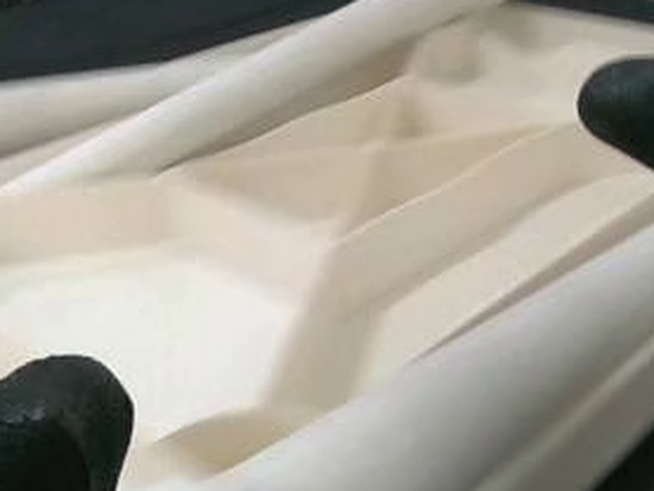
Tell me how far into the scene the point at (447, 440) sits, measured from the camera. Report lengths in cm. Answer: Approximately 21.3 centimeters
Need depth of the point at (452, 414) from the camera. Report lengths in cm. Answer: Approximately 21.9 centimeters
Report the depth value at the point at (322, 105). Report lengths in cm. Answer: Approximately 51.4 centimeters
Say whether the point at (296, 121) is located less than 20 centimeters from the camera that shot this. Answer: Nope
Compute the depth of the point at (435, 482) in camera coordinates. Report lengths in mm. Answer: Approximately 206 millimeters
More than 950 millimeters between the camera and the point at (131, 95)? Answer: Nope
